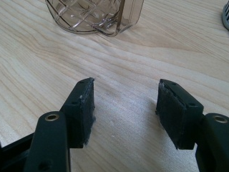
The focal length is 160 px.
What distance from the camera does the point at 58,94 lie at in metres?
0.114

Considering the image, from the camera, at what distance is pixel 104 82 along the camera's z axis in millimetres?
119

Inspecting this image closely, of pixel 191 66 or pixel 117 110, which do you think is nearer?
pixel 117 110

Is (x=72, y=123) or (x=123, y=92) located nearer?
(x=72, y=123)

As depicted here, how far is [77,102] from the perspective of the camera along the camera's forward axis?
7.0 centimetres

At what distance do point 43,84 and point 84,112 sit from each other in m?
0.061

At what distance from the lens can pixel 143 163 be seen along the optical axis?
0.092 meters

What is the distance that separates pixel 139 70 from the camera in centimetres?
12.5

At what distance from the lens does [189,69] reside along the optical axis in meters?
0.127

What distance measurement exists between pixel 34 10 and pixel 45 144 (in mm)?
161

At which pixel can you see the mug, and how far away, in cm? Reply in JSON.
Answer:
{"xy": [94, 16], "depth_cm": 13.2}

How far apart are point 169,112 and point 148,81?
0.146ft

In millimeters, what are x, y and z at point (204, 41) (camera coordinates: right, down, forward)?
(83, -41, 143)

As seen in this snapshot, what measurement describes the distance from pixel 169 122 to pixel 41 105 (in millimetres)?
85

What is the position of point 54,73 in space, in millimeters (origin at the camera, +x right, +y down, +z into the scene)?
(-47, -10, 123)

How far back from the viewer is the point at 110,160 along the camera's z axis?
0.092m

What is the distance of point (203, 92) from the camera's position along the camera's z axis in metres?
0.116

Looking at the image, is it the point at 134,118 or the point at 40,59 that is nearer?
the point at 134,118
